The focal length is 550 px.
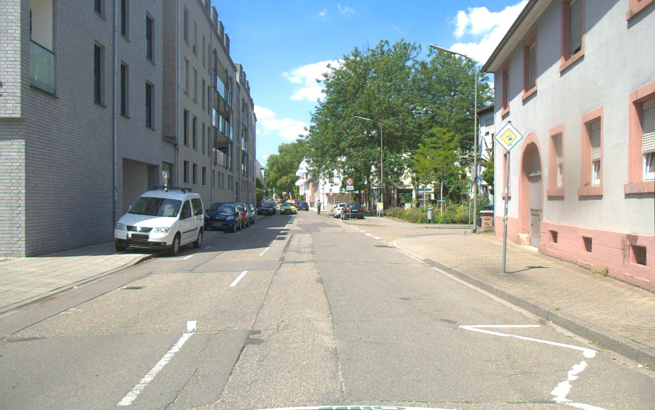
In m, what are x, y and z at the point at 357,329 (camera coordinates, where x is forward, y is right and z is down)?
(6.83, 0.30, 1.50)

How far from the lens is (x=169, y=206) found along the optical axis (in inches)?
775

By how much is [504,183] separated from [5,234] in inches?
664

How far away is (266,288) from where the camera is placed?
32.4ft

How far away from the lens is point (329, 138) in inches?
2179

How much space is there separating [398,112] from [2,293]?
158ft

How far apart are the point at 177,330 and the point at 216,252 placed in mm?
10840

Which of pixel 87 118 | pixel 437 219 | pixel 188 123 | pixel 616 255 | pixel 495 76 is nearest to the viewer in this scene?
pixel 616 255

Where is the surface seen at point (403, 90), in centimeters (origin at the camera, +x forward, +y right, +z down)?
(5173, 664, -991)

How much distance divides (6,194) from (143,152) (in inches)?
407

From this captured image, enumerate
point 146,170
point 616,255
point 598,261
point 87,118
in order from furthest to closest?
point 146,170
point 87,118
point 598,261
point 616,255

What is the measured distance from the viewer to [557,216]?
14478mm

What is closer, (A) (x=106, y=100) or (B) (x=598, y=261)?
(B) (x=598, y=261)

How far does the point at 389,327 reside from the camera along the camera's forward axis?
690 centimetres

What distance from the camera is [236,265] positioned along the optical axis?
13.6 m

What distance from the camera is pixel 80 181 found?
17.0 m

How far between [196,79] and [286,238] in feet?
54.1

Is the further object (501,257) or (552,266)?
(501,257)

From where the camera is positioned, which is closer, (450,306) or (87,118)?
(450,306)

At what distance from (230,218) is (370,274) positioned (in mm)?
17656

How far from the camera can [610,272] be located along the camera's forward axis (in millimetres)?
10636

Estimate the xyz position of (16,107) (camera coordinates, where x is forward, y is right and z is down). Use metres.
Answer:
(13.44, -7.71, -2.19)

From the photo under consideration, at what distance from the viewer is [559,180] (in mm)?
14971
